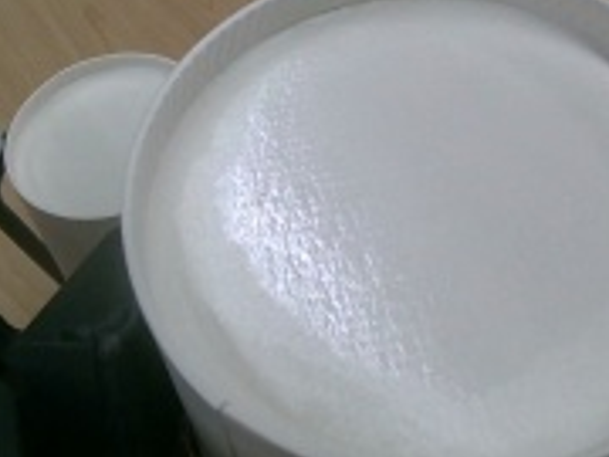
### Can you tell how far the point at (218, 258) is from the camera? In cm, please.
7.4 cm.

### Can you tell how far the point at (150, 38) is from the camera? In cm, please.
42.4 cm.

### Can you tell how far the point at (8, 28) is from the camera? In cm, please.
44.1 cm.

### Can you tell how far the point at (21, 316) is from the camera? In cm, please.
33.7 cm.

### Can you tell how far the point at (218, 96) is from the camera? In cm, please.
8.4 cm.

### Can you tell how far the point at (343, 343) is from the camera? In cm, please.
6.9 cm.

